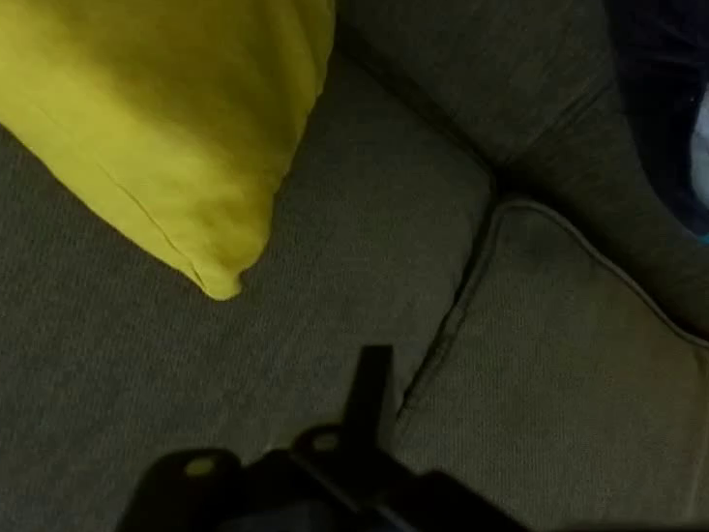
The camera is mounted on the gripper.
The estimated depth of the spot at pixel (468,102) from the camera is 56 cm.
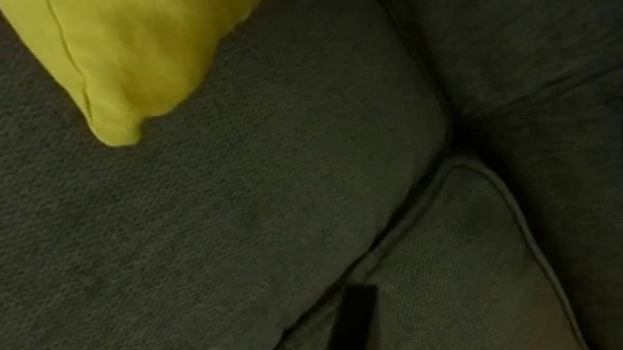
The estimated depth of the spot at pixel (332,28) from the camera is 44 cm.
